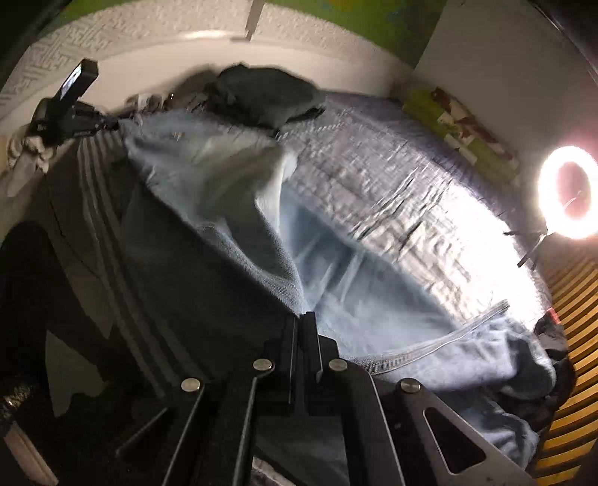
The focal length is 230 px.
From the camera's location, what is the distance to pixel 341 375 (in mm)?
70

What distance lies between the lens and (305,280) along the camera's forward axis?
9.52 inches

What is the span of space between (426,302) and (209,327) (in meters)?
0.259

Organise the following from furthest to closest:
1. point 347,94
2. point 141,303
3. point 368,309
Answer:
point 347,94 → point 368,309 → point 141,303

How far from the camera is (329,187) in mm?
390

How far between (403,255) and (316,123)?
458mm

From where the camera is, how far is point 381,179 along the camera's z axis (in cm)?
46.5

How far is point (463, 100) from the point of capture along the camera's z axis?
3.407 feet

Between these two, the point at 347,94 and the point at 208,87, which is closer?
the point at 208,87

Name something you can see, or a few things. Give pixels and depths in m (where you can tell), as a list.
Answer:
- jeans (358, 299): 0.246 m
- ring light (568, 194)

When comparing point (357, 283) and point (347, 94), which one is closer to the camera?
point (357, 283)

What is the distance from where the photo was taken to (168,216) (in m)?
0.210

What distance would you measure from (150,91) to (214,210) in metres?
0.611

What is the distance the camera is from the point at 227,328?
0.172 metres

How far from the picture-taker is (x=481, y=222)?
0.523 metres

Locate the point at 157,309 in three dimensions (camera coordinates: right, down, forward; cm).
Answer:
(-12.5, 4.3, 17.0)

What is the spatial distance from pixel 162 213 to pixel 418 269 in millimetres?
361

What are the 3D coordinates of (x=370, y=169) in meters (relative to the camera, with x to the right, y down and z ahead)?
(0.157, -0.202, 0.475)
